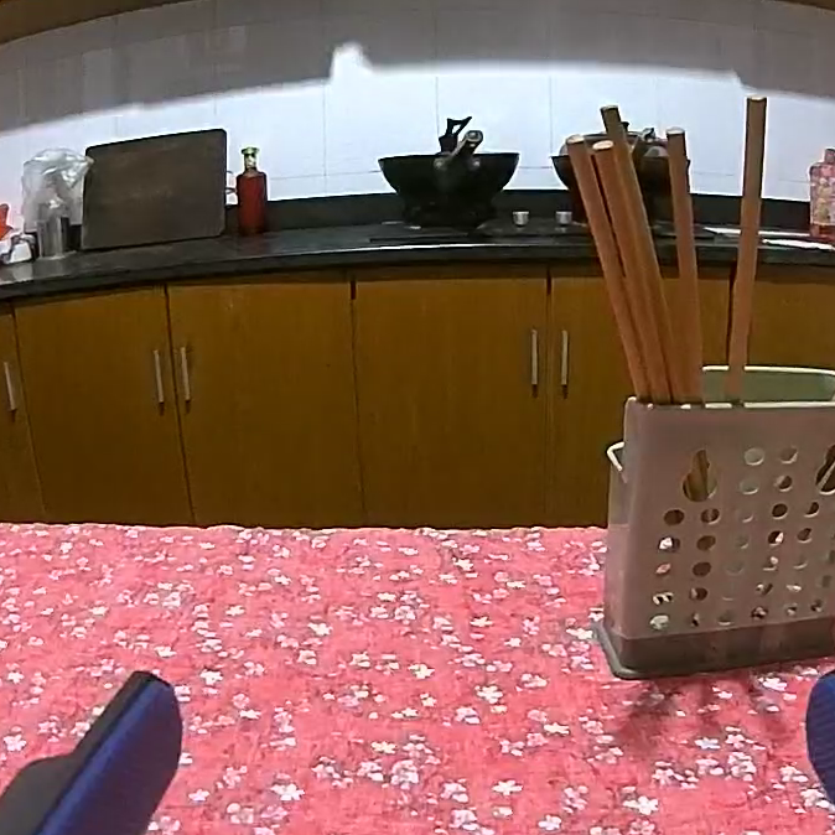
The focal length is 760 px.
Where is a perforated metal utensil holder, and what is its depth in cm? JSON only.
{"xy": [736, 507], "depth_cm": 34.2}
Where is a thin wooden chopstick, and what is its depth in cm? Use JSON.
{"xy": [577, 149], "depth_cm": 24.3}
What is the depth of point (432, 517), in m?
1.601
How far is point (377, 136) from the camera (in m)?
1.845
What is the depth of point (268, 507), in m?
1.566
